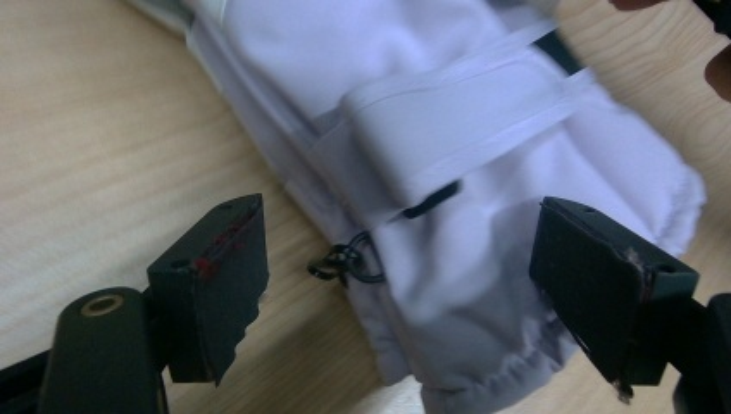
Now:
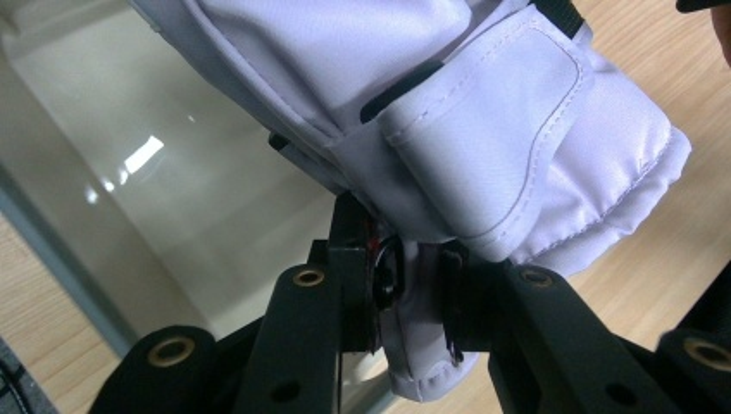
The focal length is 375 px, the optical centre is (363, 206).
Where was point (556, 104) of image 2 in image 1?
moved
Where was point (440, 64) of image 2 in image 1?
moved
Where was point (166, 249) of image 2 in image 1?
out of view
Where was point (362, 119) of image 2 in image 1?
moved
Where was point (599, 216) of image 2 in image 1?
moved
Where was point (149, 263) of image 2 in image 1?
out of view
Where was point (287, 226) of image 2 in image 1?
out of view
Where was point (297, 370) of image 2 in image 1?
on the gripper
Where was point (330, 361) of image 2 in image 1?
on the gripper
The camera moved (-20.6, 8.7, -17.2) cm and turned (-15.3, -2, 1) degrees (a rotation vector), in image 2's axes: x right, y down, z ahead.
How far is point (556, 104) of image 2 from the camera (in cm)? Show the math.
Match in image 1: it moved, so can't triangulate
Estimated depth ≈ 7.4 cm
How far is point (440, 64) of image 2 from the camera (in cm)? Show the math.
Match in image 1: it moved, so can't triangulate
Estimated depth ≈ 6.5 cm
